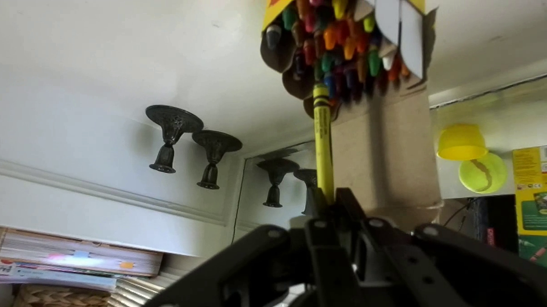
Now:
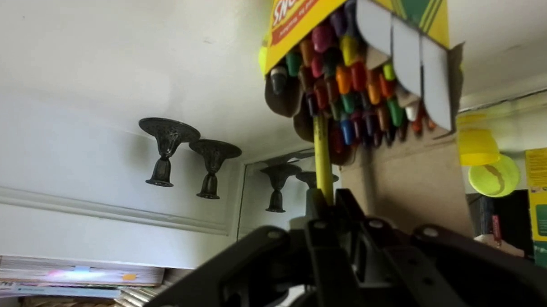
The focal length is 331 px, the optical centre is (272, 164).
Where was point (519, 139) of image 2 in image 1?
[506, 137]
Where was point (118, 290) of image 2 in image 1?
[114, 278]
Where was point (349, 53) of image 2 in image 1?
[340, 7]
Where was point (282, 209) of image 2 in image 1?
[279, 204]
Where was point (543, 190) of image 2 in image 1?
[528, 187]
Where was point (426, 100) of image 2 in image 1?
[402, 48]
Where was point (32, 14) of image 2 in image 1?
out of view
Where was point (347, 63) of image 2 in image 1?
[337, 17]
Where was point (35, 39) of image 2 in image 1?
[56, 19]
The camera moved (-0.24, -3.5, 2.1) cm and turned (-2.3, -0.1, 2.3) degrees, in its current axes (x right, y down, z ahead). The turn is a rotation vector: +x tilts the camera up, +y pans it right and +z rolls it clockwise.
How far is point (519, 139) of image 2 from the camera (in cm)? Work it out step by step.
In image 1: (506, 137)
Lens distortion: small
With the camera's turn undone = (506, 137) rotated by (2.3, 0.1, -2.3) degrees = (506, 114)
Parallax in y = 114 − 139 = -25 px
Pixels from centre = 114 − 164 = -50 px
Depth = (focal length × move down − pixels from centre × move ahead) ÷ parallax = (331 × (-3.5) − (-50) × 2.1) ÷ (-25) = (-1158.5 − (-105)) ÷ (-25) = -1053.5 ÷ (-25) = 42.1 cm
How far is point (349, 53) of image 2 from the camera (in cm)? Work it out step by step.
In image 1: (340, 7)
Lens distortion: small
With the camera's turn undone = (340, 7) rotated by (2.3, 0.1, -2.3) degrees = (335, -12)
Parallax in y = -12 − 53 = -65 px
Pixels from centre = -12 − 164 = -176 px
Depth = (focal length × move down − pixels from centre × move ahead) ÷ parallax = (331 × (-3.5) − (-176) × 2.1) ÷ (-65) = (-1158.5 − (-369.6)) ÷ (-65) = -788.9 ÷ (-65) = 12.1 cm
